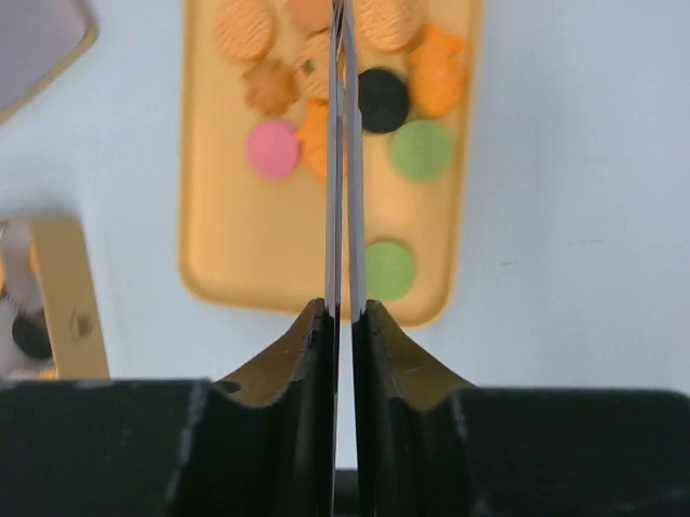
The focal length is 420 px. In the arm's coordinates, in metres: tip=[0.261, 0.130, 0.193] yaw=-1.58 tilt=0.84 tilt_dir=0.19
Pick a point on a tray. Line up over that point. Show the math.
Tray: pixel (252, 232)
Where the gripper would land: (398, 270)
Error right in the picture ≈ -0.117 m
Error up in the picture ≈ 0.028 m
Picture right, in the arm's axes = (cos(yaw), sin(yaw)) = (cos(-1.58), sin(-1.58)) = (-0.009, -1.000)
Picture up, in the arm's axes = (-sin(yaw), cos(yaw)) = (1.000, -0.009)
Move = error right × picture right + error up × picture up = -0.117 × (-0.009, -1.000) + 0.028 × (1.000, -0.009) = (0.029, 0.117) m
Target = tip + move = (0.261, 0.130) + (0.029, 0.117) = (0.290, 0.247) m
Length of the move = √(0.029² + 0.117²) = 0.121 m
Lined up before the move (within 0.02 m)? 0.121 ≥ 0.02, so no
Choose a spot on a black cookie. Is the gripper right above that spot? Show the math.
Black cookie: pixel (384, 99)
Where the gripper would land: (398, 270)
Error right in the picture ≈ -0.009 m
Error up in the picture ≈ 0.120 m
Picture right, in the arm's axes = (cos(yaw), sin(yaw)) = (cos(-1.58), sin(-1.58)) = (-0.009, -1.000)
Picture up, in the arm's axes = (-sin(yaw), cos(yaw)) = (1.000, -0.009)
Move = error right × picture right + error up × picture up = -0.009 × (-0.009, -1.000) + 0.120 × (1.000, -0.009) = (0.120, 0.008) m
Target = tip + move = (0.261, 0.130) + (0.120, 0.008) = (0.381, 0.138) m
Length of the move = √(0.120² + 0.008²) = 0.120 m
Lined up (within 0.02 m)? 0.120 ≥ 0.02, so no
